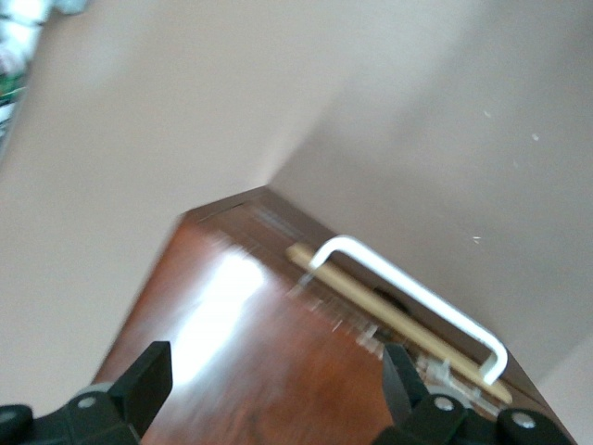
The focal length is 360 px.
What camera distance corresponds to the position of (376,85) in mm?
388

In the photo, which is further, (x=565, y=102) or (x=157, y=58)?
(x=157, y=58)

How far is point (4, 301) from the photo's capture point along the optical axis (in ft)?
1.79

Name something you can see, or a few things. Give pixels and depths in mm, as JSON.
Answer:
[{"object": "drawer", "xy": [398, 320], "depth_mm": 285}]

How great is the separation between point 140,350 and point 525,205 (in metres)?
0.40

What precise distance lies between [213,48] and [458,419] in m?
0.43

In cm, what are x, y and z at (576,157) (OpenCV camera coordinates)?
(28.7, -7.2, 36.8)

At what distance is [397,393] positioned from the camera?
0.13 metres

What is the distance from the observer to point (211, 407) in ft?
0.83

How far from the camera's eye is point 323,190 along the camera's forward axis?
0.42 meters

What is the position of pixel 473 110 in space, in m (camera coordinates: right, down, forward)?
(0.184, -0.122, 0.376)

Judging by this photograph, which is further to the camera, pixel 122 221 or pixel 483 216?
pixel 122 221

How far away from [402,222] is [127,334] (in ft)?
0.99

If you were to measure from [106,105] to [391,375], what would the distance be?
467mm

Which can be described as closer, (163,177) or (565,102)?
(565,102)

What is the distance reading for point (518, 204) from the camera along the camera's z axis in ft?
1.27

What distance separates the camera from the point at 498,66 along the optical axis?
0.36 m

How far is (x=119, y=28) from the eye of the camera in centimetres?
42.4
